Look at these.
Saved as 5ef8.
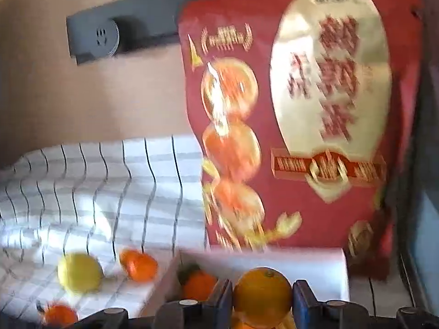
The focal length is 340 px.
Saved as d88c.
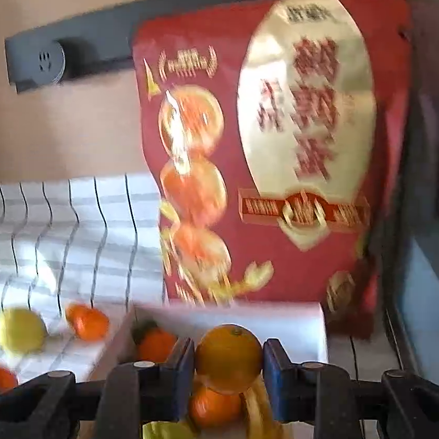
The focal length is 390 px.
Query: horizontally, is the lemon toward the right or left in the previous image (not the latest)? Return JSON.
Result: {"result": "left"}
